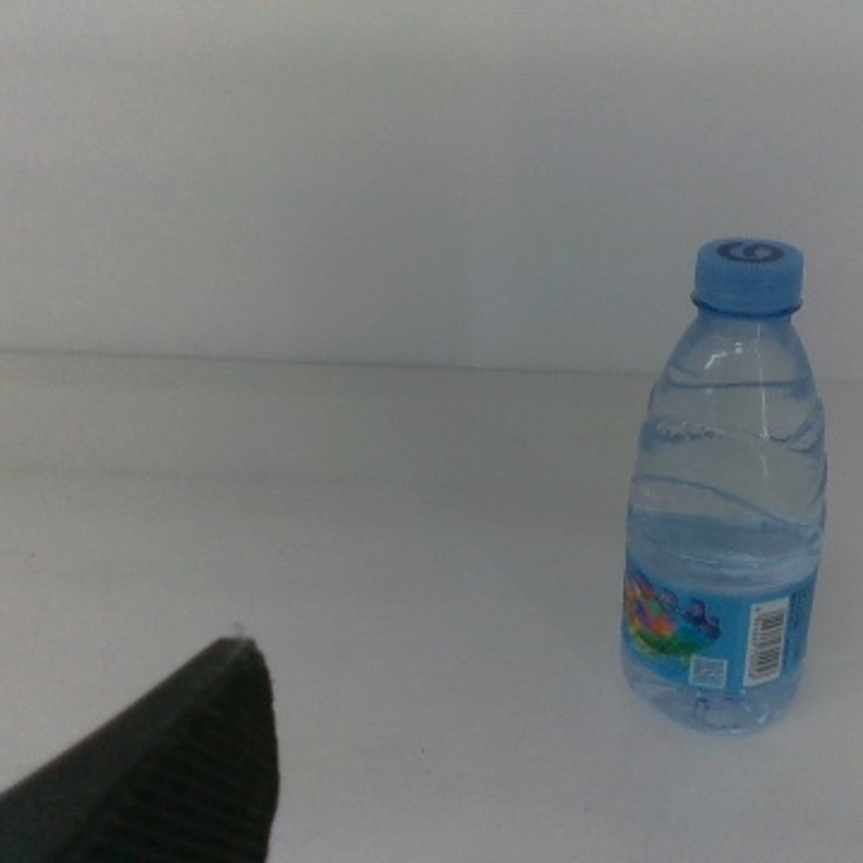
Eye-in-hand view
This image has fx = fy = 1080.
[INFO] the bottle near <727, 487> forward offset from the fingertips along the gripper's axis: 21.4 cm
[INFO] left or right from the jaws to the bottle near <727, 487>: right
